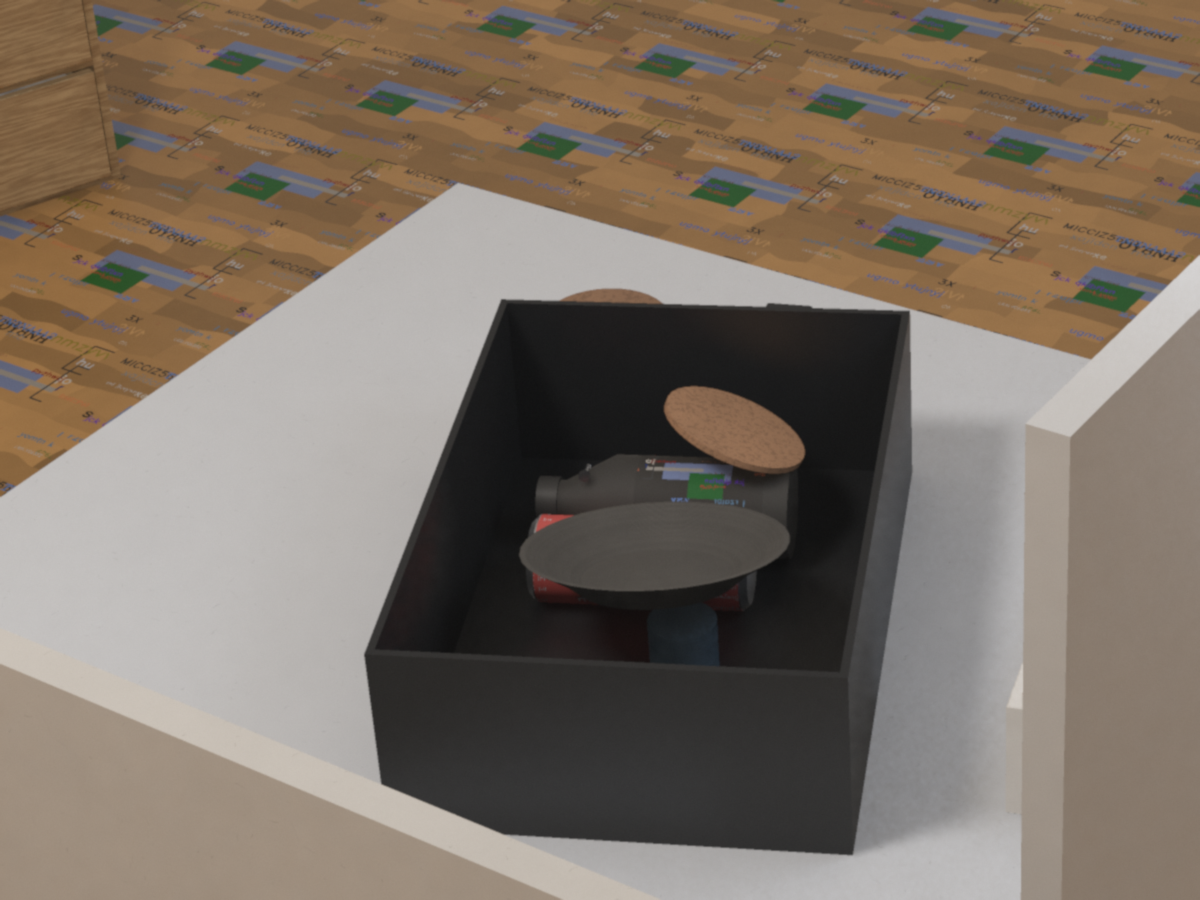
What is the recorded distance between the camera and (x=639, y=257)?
88.97 inches

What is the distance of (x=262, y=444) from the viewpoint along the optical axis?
2.078 meters

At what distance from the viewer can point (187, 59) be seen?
4070 millimetres

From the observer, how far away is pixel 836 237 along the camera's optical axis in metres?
3.553

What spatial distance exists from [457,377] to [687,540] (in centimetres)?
33.8

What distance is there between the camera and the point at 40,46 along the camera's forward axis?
364.8 centimetres

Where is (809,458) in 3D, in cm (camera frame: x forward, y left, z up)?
(200.0, -13.5, -0.5)

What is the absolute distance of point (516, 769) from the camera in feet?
5.552

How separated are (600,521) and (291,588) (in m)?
0.210

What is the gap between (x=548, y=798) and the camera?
1.700m

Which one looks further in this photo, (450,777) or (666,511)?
(666,511)

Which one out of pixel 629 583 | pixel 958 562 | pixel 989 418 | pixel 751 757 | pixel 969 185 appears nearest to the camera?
pixel 751 757

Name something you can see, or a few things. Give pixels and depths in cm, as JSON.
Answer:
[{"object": "coaster", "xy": [734, 430], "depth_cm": 190.1}, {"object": "plate", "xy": [655, 552], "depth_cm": 184.4}]

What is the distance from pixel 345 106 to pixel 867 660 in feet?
7.577

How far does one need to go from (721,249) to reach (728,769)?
192.3cm

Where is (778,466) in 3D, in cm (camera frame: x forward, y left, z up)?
(188.0, -10.8, -1.0)

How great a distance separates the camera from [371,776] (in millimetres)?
1771

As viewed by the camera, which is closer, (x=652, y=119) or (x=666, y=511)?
(x=666, y=511)
